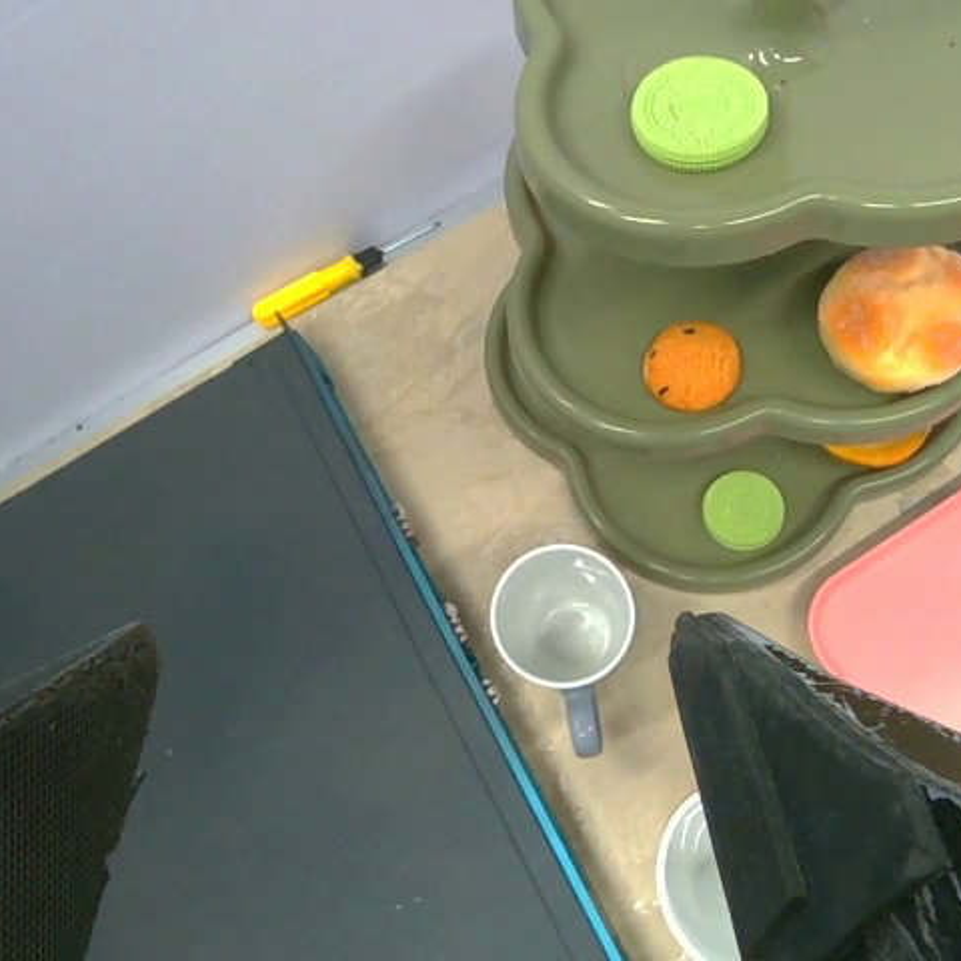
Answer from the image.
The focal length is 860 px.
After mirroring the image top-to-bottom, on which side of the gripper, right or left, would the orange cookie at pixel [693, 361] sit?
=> Right.
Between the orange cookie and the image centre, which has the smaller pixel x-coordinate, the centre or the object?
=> The centre.
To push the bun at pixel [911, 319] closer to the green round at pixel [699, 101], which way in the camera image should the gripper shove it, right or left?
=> Left.
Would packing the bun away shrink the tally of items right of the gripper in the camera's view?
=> Yes.
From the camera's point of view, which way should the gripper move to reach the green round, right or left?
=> Right.
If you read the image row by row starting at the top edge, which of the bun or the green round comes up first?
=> The green round.
